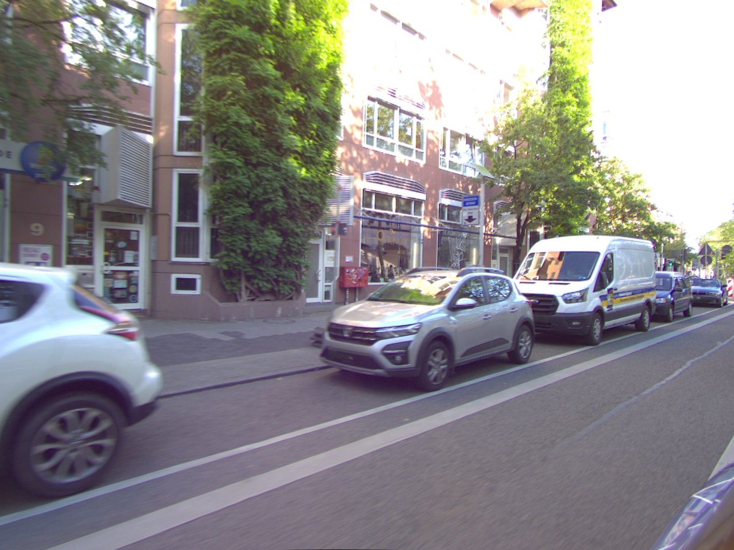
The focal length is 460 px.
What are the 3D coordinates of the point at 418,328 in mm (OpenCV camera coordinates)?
(646, 655, 5831)

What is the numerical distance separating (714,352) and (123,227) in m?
13.3

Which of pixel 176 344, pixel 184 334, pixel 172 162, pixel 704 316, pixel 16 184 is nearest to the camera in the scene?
pixel 176 344

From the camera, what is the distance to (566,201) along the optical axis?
22271mm

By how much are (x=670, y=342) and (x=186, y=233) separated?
12.7 meters

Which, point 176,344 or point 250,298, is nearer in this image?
point 176,344

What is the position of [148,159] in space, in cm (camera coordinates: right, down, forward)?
(-562, -285, 1138)

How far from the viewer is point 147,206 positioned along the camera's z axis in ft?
37.9

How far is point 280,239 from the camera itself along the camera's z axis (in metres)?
11.8

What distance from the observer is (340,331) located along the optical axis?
20.1 ft

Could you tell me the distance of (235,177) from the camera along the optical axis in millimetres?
10951

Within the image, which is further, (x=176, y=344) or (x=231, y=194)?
(x=231, y=194)

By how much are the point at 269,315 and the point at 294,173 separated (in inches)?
149

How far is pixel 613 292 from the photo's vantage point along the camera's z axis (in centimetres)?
1050

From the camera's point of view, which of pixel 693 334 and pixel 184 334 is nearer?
pixel 184 334

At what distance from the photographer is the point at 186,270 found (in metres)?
11.5

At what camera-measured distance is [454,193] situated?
21756 mm

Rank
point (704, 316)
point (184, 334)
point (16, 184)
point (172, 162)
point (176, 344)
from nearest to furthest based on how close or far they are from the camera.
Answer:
point (176, 344) → point (184, 334) → point (16, 184) → point (172, 162) → point (704, 316)

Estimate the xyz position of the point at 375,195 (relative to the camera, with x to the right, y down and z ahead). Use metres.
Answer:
(0.30, -3.04, 18.09)

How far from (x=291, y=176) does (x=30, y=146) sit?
5.73 metres

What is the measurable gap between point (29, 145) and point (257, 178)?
478cm

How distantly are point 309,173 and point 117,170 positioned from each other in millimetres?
4751

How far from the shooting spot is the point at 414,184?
1979 cm
